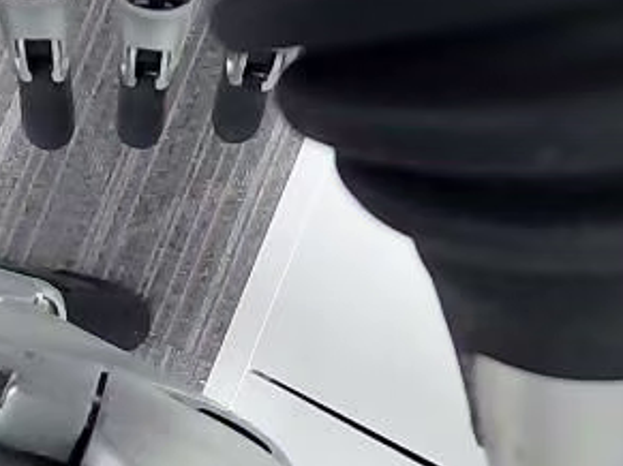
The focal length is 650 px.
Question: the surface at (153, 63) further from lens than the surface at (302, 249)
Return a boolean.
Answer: false

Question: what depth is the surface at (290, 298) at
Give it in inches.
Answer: 20.3 inches.

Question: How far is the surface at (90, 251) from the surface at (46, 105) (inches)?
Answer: About 16.1 inches, straight-line.

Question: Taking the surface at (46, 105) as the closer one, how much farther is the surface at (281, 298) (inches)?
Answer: I'd say 13.8 inches.

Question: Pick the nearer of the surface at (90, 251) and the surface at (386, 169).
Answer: I'd say the surface at (386, 169).

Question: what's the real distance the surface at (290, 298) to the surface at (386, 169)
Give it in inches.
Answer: Just about 17.6 inches.

